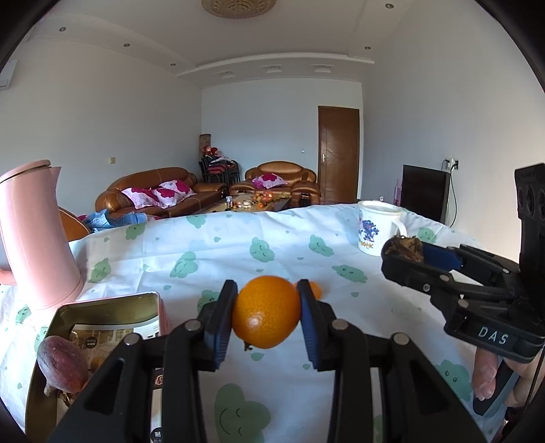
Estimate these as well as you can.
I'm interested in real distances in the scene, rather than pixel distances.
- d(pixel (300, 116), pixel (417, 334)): 4.43 meters
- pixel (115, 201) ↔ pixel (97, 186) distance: 0.45 meters
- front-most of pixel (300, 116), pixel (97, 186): pixel (97, 186)
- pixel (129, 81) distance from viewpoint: 1.97 meters
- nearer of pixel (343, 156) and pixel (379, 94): pixel (379, 94)
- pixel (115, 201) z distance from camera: 1.94 meters
